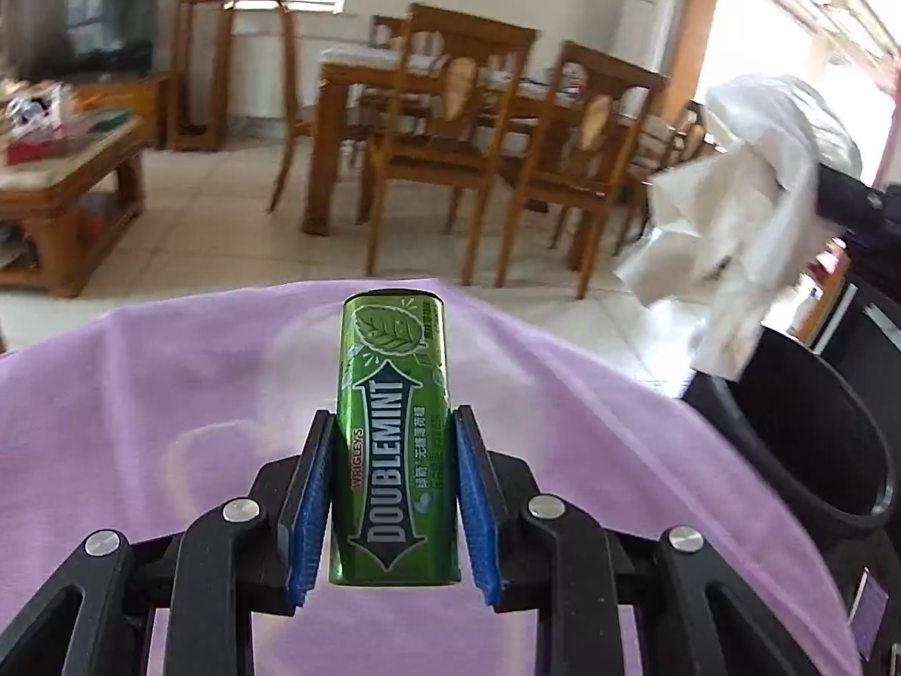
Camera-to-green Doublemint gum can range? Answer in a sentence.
It's 10.7 cm away.
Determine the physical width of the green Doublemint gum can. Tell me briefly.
2.7 cm wide.
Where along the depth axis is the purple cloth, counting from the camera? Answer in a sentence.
It's 22.0 cm away.
